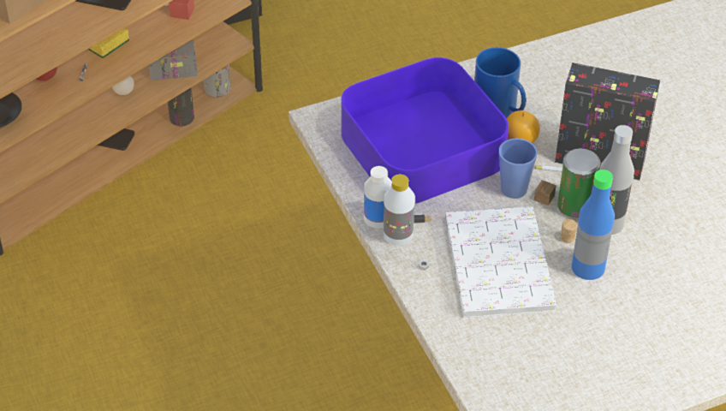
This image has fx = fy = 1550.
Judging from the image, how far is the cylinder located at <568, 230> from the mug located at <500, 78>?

0.35 m

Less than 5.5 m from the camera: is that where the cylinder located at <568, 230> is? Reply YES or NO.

YES

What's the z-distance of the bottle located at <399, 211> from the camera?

2.73 m

